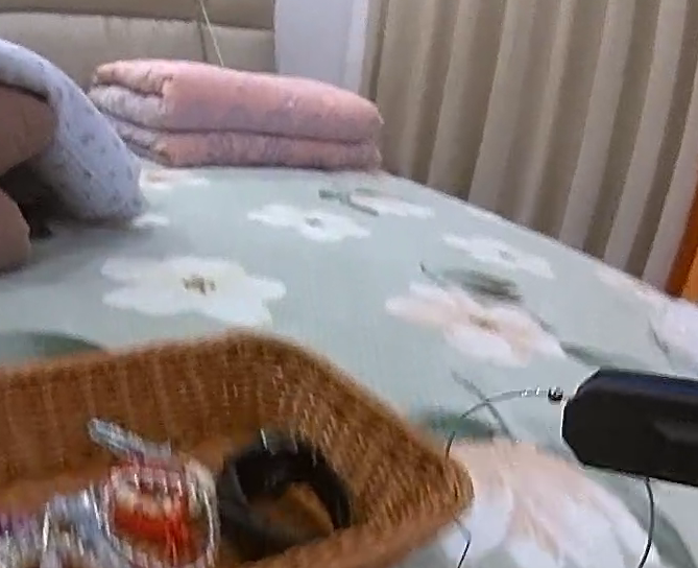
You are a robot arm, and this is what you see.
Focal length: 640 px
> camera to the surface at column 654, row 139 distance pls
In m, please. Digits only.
1.6
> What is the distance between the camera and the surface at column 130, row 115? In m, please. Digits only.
1.4
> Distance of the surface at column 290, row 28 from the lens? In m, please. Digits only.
2.2
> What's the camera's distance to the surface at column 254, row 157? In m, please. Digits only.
1.4
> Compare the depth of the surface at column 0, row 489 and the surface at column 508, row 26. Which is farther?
surface at column 508, row 26
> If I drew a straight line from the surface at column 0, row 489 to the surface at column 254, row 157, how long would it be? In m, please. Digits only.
1.2
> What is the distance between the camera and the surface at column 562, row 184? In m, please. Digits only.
1.9
